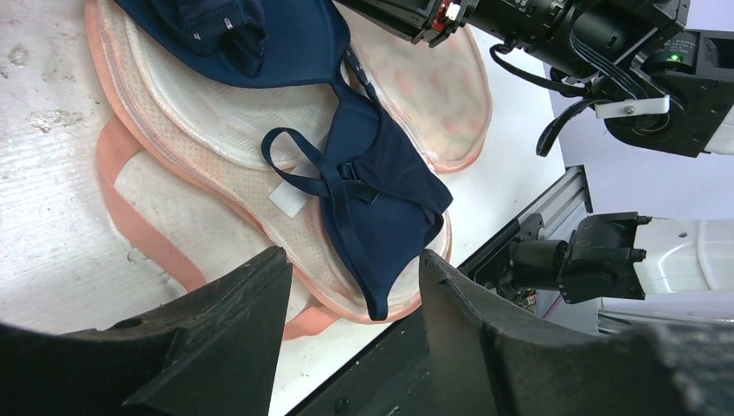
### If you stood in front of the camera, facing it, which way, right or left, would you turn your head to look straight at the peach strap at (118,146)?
right

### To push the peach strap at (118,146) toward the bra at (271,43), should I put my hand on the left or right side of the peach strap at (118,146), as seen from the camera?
left

